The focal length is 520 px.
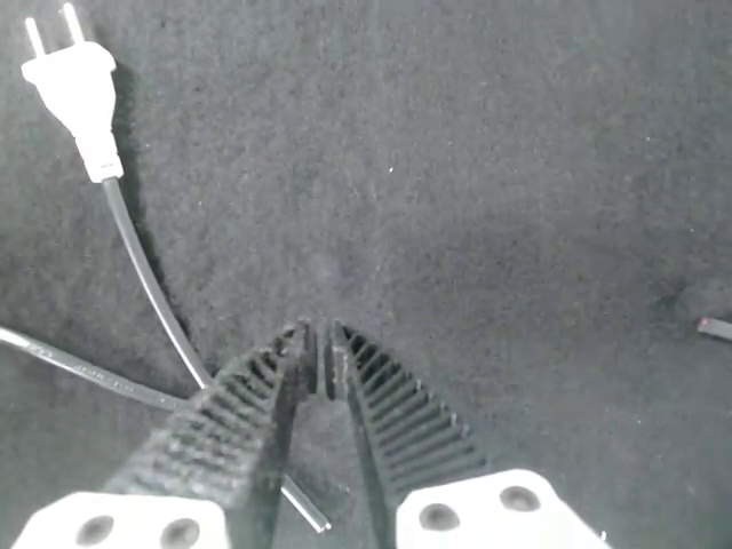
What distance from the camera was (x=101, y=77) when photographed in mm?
156

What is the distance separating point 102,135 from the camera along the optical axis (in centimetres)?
15.8

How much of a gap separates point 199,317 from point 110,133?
63 mm

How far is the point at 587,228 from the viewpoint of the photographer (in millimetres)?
154

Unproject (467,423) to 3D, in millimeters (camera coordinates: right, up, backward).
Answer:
(33, -47, -158)

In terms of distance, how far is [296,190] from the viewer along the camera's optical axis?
0.526ft

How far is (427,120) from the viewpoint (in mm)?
157

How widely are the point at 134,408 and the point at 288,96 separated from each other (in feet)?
0.360

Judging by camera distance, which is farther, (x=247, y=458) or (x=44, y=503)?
(x=44, y=503)

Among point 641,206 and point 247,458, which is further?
point 641,206

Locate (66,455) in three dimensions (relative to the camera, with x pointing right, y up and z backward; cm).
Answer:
(-9.4, -6.1, -16.8)

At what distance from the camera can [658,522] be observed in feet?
0.506

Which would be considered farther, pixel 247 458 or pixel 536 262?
pixel 536 262

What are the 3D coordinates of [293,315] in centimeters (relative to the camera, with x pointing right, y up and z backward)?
(-2.1, -1.5, -16.1)

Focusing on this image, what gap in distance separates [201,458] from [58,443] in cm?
11.3

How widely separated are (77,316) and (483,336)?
0.420 feet

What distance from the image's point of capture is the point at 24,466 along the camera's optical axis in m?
0.170

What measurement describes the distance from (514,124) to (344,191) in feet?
0.178

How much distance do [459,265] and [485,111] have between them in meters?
0.047

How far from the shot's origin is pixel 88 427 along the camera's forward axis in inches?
6.59

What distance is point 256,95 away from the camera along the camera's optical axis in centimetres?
16.1
